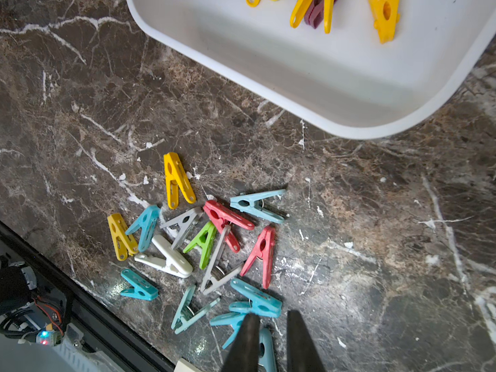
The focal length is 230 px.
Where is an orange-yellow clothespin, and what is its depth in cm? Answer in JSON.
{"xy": [384, 20], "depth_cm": 16.0}
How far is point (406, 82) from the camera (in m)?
0.169
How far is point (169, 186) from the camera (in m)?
0.244
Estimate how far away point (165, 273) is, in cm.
27.5
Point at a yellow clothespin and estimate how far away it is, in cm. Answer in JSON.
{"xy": [125, 243], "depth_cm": 27.6}
